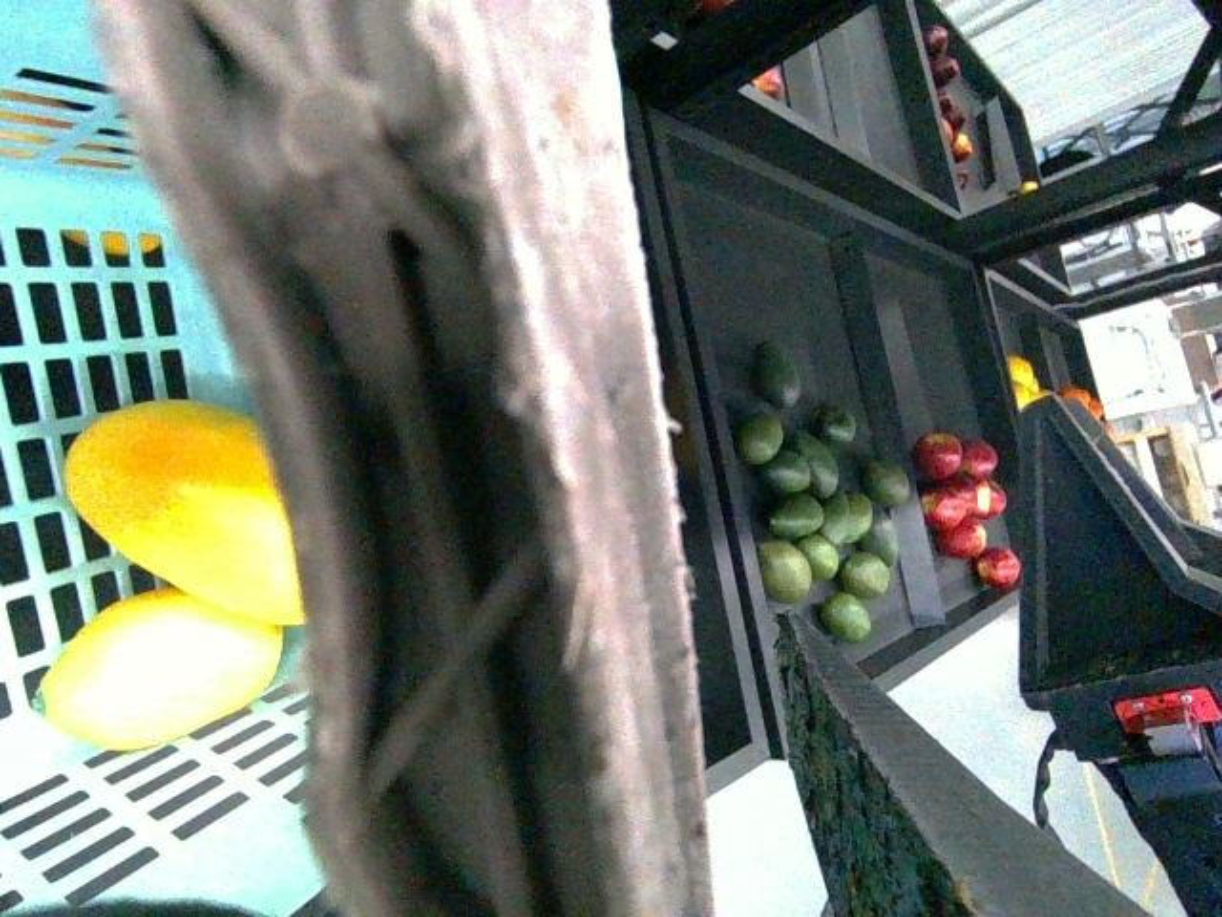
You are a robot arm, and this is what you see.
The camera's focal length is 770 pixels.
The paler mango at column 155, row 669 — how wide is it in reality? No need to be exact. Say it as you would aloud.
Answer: Sixty-two millimetres
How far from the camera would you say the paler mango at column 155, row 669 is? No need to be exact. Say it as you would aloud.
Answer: Two hundred fifty-eight millimetres
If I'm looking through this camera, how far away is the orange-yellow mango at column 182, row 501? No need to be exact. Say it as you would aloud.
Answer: Two hundred fifty millimetres
